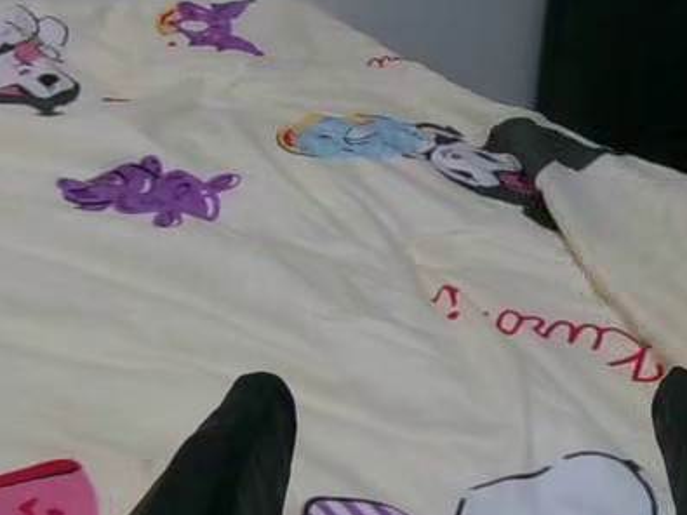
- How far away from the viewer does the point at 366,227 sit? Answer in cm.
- 46.0 cm
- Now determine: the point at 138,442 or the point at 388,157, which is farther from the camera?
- The point at 388,157
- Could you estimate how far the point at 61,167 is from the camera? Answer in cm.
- 51.8 cm
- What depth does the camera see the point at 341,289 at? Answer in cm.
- 39.5 cm
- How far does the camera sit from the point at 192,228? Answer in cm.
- 45.1 cm
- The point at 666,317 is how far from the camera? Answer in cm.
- 39.3 cm
